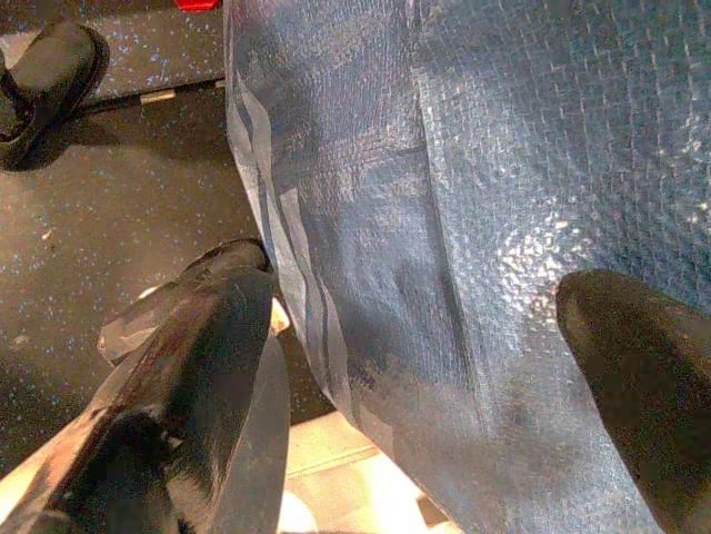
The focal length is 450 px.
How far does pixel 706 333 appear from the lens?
6.9 centimetres

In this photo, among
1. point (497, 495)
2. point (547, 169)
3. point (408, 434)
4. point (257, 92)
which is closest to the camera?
point (547, 169)

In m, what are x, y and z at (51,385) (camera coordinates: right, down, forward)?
(-0.412, 0.168, 0.608)

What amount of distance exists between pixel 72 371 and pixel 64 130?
0.32 metres

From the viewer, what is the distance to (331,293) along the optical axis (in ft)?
0.79

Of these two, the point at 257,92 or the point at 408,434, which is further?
the point at 257,92

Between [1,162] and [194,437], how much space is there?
0.64 m

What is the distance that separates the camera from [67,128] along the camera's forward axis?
0.56 meters

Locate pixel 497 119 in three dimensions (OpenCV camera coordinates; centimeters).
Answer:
(3.6, -3.6, 11.4)

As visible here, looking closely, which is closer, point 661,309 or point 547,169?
point 661,309

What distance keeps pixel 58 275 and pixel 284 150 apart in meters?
0.50

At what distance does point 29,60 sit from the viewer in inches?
19.95

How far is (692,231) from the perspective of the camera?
0.296 ft

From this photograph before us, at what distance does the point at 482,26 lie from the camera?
11.0 cm

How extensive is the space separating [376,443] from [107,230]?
19.73 inches

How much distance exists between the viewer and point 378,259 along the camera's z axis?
18.6 cm

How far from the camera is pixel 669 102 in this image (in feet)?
0.28

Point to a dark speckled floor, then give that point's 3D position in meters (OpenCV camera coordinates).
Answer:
(100, 221), at (-0.331, -0.052, 0.583)
